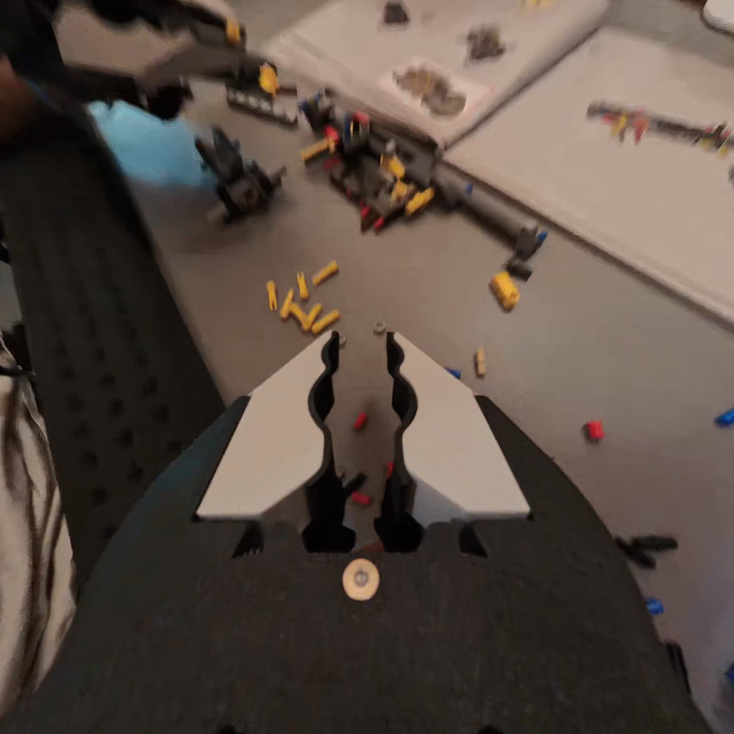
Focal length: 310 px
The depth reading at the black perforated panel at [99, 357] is 19.8 centimetres.
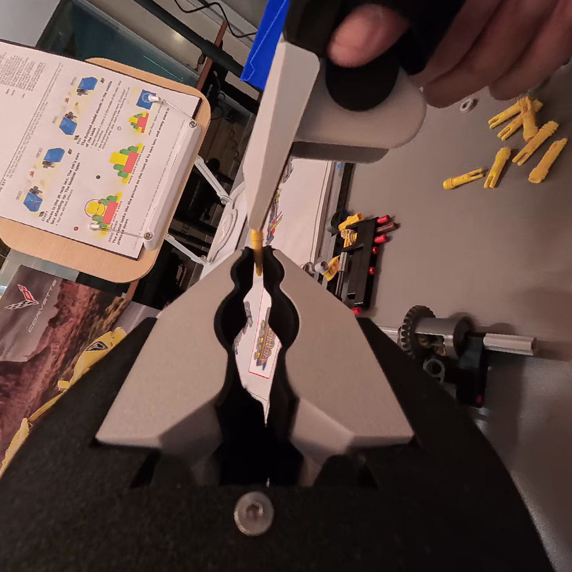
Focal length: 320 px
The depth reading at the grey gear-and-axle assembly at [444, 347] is 14.7 centimetres.
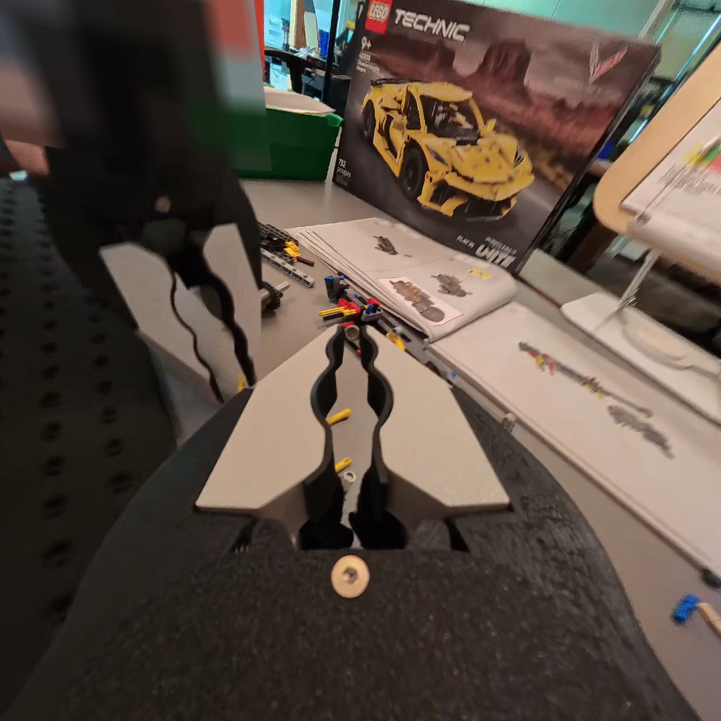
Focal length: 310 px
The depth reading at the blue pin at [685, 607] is 19.3 centimetres.
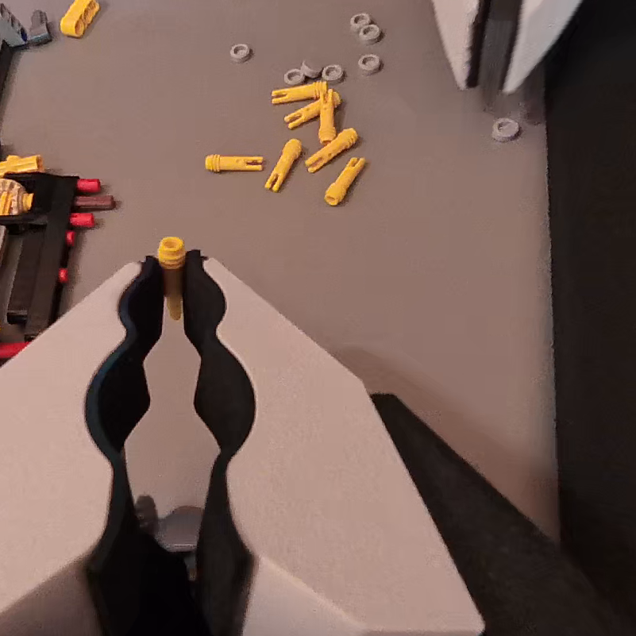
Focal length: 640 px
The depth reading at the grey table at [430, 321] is 20.5 centimetres.
